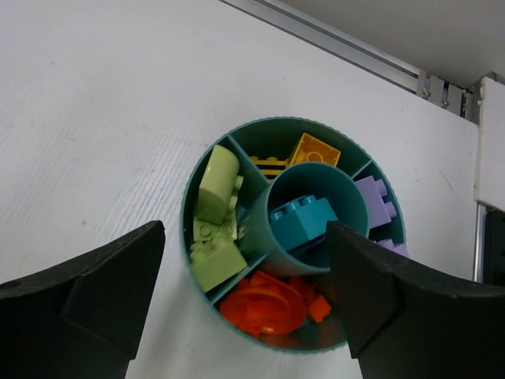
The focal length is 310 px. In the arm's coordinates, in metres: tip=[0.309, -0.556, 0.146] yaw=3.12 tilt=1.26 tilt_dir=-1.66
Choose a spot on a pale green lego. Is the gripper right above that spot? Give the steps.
Pale green lego: pixel (216, 260)
Going straight down, the gripper lands at: (229, 245)
Offset right in the picture ≈ -0.008 m
Offset up in the picture ≈ -0.009 m
Picture right, in the arm's axes = (cos(yaw), sin(yaw)) = (cos(3.12), sin(3.12)) = (-1.000, 0.022)
Picture up, in the arm's axes = (-sin(yaw), cos(yaw)) = (-0.022, -1.000)
Move = offset right · picture right + offset up · picture up = -0.008 · (-1.000, 0.022) + (-0.009) · (-0.022, -1.000) = (0.008, 0.009) m
New position = tip + move = (0.309, -0.556) + (0.008, 0.009) = (0.317, -0.547) m
Length of the move = √(0.008² + 0.009²) = 0.012 m
Lined up (within 0.02 m)? 0.012 < 0.02, so yes
